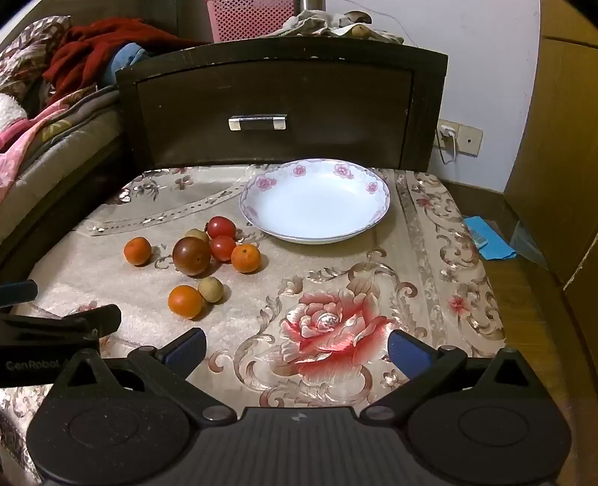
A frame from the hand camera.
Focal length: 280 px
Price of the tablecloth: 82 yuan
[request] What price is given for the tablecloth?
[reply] The price given for the tablecloth is 82 yuan.
[request] Distance, point x=231, y=271 to the lone orange seen at x=137, y=250? Report lengths in centimetres. Just the number.
[reply] 11.9
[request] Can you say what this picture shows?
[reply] A black robot gripper reaches over a flowery cloth holding several small round fruits and an empty white plate, in front of a dark wooden piece with a silver handle.
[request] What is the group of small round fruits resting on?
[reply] The small round fruits are resting on a patterned cloth with a floral design.
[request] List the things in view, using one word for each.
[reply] Plate, fruits, cloth, drawer, gripper, outlet, basket, floor, wall
